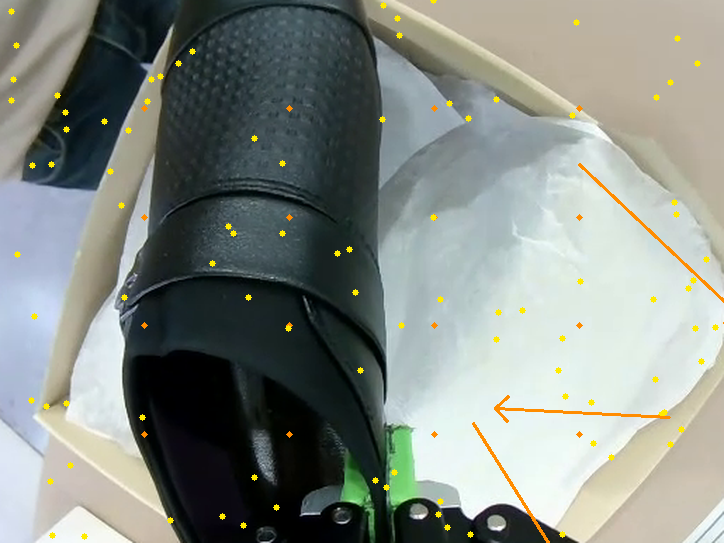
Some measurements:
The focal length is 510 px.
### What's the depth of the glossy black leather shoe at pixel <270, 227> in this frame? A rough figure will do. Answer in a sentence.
The depth at the glossy black leather shoe at pixel <270, 227> is 0.11 m.

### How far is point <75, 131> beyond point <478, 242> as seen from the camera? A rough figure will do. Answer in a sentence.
Along the optical axis, point <75, 131> is offset behind point <478, 242> by 0.25 m.

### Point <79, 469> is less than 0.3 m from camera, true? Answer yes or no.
No

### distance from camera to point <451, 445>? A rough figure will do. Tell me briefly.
From the lens, point <451, 445> is about 0.27 m away.

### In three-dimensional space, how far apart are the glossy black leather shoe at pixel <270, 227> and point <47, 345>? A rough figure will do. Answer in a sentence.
In the real scene, the glossy black leather shoe at pixel <270, 227> and point <47, 345> are separated by 1.86 m, point to point.

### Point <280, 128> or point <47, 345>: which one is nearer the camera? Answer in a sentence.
Measured from the camera, the closer of point <280, 128> and point <47, 345> is point <280, 128>.

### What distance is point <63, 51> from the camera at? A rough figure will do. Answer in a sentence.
The estimated depth of point <63, 51> from the camera is 0.39 m.

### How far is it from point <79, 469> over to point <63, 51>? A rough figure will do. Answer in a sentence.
A string stretched from point <79, 469> to point <63, 51> would measure 0.42 m.

